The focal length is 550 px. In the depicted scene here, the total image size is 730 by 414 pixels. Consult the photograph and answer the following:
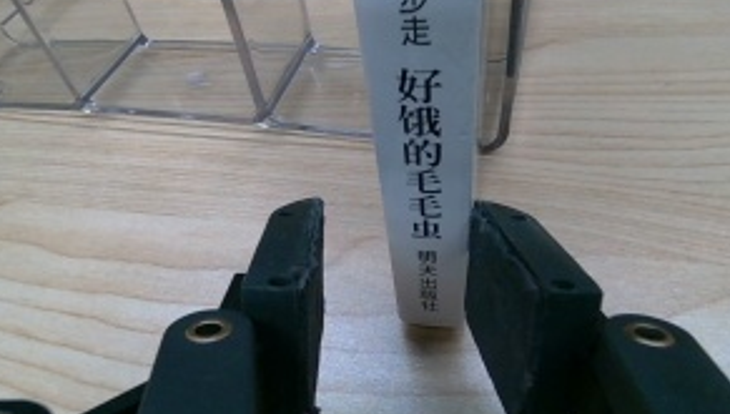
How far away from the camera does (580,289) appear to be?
2.79 inches

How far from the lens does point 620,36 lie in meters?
0.199

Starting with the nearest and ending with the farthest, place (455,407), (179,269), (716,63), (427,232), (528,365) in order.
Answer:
(528,365) → (427,232) → (455,407) → (179,269) → (716,63)

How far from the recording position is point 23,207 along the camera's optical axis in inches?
7.47

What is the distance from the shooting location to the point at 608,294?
13.5 centimetres

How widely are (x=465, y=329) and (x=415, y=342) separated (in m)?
0.013

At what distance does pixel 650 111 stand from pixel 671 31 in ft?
0.145

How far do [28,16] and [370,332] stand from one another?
0.157 m

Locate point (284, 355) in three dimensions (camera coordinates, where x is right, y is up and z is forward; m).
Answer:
(-0.011, -0.021, 0.075)

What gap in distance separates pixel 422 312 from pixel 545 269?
0.192 ft

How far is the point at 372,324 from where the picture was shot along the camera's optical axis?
13.9 centimetres

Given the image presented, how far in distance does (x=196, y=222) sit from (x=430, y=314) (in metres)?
0.083

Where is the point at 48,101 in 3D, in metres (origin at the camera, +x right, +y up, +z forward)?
(-0.133, 0.044, 0.228)

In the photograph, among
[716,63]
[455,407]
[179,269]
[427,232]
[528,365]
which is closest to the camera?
[528,365]

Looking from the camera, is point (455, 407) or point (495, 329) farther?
point (455, 407)

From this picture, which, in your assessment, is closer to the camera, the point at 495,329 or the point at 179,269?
the point at 495,329

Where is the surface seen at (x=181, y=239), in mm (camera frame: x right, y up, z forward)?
(-57, -10, 168)

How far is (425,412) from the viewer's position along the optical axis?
0.123 metres

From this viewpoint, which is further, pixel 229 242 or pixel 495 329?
pixel 229 242

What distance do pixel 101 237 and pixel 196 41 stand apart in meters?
0.104

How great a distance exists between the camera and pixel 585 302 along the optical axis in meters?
0.071

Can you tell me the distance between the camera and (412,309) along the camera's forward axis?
0.421 feet

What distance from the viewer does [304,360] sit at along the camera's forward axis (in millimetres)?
75
